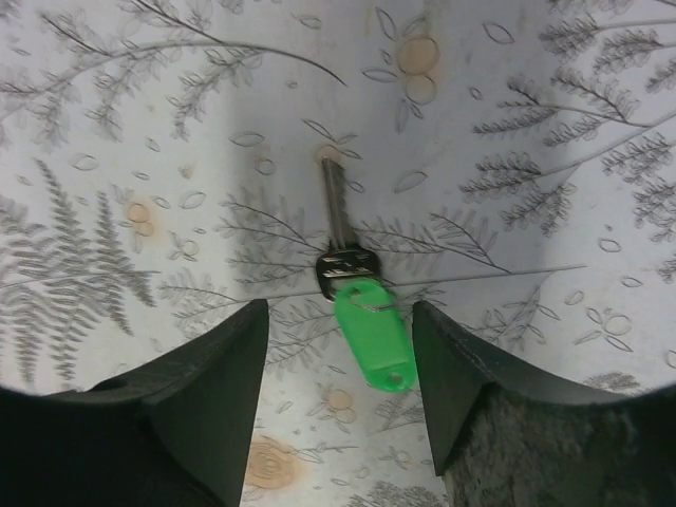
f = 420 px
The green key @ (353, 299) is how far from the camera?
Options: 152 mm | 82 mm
152 mm
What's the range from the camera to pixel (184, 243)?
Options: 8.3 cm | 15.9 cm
15.9 cm
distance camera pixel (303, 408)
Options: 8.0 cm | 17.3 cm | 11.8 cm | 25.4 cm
17.3 cm
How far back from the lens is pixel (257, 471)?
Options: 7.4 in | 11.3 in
7.4 in
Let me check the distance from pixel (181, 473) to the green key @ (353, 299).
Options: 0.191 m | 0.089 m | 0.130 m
0.089 m
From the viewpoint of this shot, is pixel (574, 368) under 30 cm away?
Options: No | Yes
Yes
